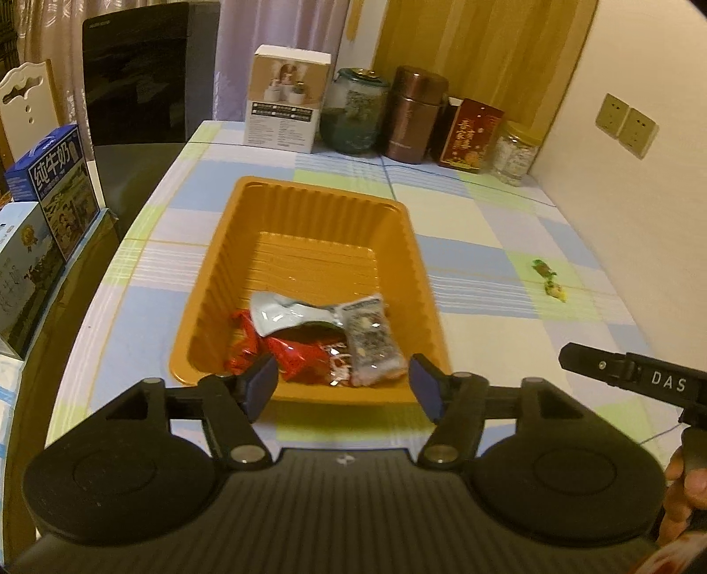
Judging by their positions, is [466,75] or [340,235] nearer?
[340,235]

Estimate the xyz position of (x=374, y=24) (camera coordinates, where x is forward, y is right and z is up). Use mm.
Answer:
(574, 70, 572)

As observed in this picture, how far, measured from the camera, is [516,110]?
66.6 centimetres

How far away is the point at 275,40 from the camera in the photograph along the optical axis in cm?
115.4

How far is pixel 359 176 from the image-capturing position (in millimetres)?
575

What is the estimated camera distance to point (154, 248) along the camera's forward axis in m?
0.357

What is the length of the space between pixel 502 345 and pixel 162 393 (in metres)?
0.378

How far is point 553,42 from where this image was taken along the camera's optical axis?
1.692 ft

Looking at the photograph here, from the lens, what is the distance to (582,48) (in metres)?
0.511

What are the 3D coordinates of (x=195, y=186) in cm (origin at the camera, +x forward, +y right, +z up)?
(45.7, -22.7, 14.4)

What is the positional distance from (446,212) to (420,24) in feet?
1.349

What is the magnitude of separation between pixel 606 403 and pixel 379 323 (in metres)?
0.351

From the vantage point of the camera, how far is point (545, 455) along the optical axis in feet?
0.170

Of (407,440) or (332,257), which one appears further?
(332,257)

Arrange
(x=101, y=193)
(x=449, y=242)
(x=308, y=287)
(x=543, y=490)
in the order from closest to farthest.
(x=543, y=490), (x=308, y=287), (x=449, y=242), (x=101, y=193)

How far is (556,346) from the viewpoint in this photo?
0.378 m

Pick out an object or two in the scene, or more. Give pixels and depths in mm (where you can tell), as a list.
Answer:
- orange ribbed plastic tray [229, 265]: 311 mm
- clear speckled snack pouch [373, 340]
- silver crinkled wrapper [283, 313]: 288 mm

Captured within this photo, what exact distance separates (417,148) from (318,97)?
9.31 inches
